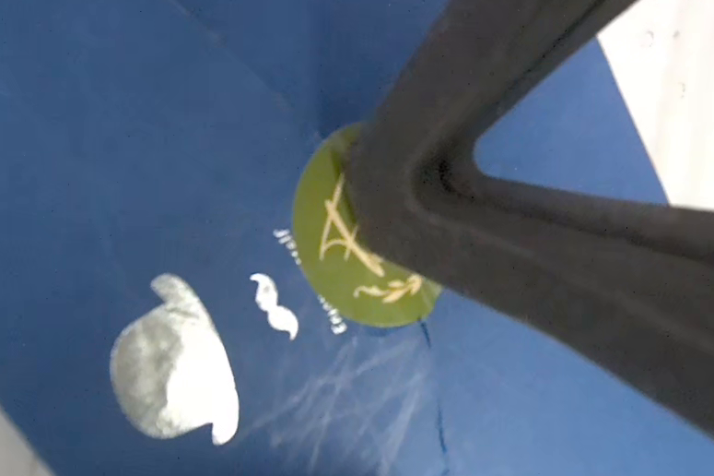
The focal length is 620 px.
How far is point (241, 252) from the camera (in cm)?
8.7
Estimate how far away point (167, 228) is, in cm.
8.3
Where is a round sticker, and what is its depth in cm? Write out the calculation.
Position in the image: (380, 295)
Endpoints: (311, 158), (395, 327)
Span in the image = sqrt((395 - 311)^2 + (327 - 158)^2) = 189 px
Actual span ≈ 2.7 cm
Depth = focal length * actual span / span in the image = 620 * 2.7 / 189 = 8.9 cm
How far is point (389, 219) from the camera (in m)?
0.09
